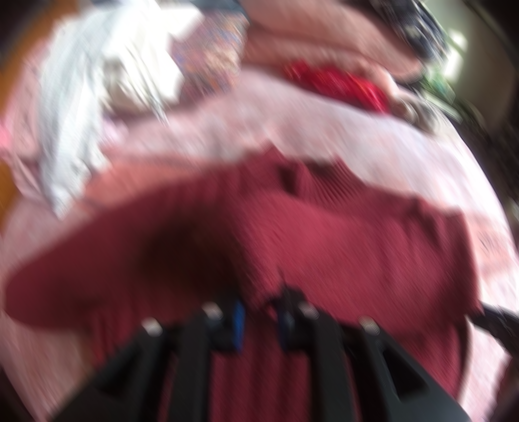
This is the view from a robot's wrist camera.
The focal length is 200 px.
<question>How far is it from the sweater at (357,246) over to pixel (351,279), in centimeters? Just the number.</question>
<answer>3.2</answer>
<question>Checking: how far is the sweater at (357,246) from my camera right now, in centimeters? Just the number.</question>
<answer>16.6</answer>
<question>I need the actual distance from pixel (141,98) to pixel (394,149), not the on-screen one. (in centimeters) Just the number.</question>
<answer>45.6</answer>
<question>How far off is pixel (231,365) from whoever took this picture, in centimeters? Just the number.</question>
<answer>13.9</answer>
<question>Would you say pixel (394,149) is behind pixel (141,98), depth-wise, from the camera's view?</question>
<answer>Yep</answer>
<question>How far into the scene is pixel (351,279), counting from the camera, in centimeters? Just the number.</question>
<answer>15.0</answer>
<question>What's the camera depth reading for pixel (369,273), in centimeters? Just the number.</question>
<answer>15.2</answer>
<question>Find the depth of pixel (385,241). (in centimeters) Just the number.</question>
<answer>17.1</answer>
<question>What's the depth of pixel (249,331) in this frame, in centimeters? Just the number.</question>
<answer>15.6</answer>
